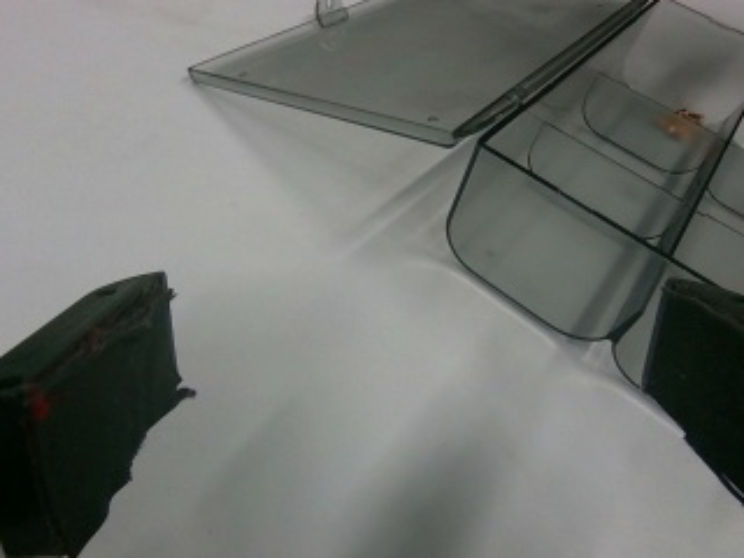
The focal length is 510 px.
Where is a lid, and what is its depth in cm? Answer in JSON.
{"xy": [419, 68], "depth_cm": 24.5}
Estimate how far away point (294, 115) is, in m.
0.206
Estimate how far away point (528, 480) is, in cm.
12.9
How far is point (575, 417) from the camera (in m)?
0.142
